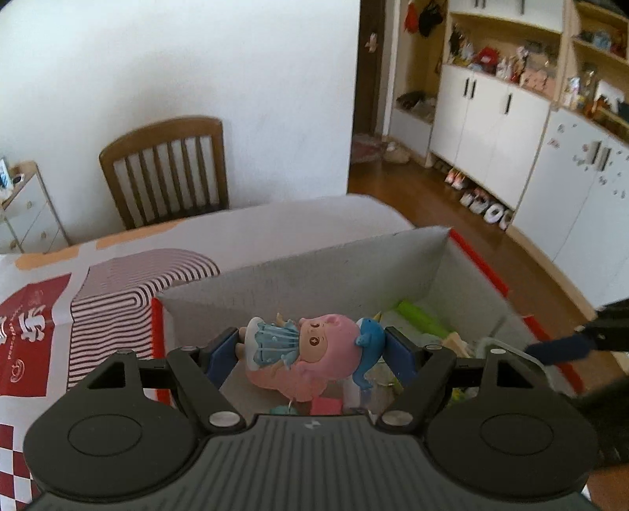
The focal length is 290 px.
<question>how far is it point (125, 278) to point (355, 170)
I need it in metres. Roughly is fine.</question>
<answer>around 2.20 metres</answer>
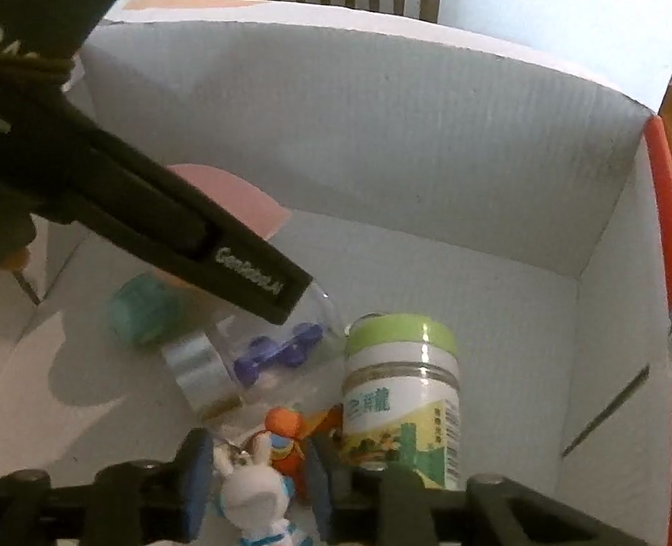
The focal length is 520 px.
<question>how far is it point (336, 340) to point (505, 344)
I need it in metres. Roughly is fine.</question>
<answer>around 0.08 metres</answer>
